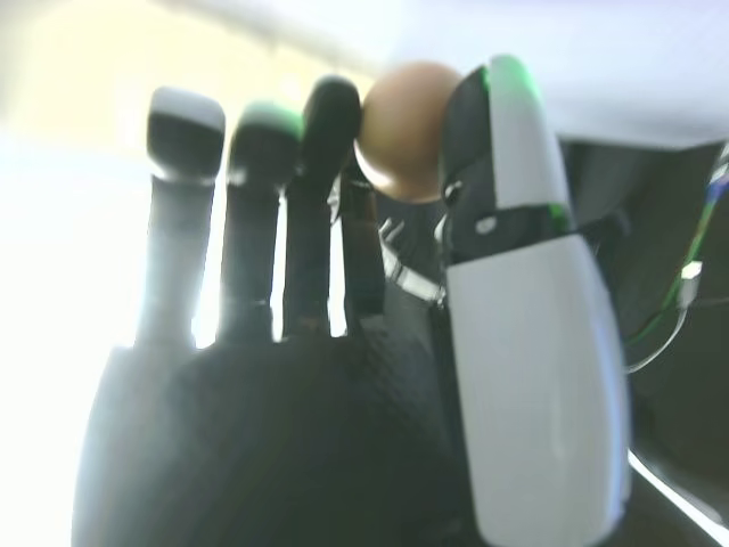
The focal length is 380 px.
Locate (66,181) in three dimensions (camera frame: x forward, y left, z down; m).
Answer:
(0.517, 0.434, -0.167)

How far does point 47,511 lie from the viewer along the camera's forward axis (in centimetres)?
58.5

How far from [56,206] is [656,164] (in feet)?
3.53

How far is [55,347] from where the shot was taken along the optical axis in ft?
1.82

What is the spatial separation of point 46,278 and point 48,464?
298mm

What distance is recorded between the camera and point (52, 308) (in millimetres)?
543

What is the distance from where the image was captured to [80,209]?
53.9cm

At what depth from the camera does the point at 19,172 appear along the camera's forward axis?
0.47 meters

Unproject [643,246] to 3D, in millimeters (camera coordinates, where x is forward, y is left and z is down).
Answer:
(822, -587, -119)

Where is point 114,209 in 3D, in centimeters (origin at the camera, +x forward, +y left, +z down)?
(57.4, 40.3, -14.1)

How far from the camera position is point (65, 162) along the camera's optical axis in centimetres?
50.9

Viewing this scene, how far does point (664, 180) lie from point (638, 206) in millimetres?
68

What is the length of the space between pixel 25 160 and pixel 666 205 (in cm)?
110.8

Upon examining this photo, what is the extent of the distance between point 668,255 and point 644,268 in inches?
1.98

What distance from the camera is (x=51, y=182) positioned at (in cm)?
50.3

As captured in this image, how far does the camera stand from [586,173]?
86.4 centimetres

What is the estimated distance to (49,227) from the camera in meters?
0.52
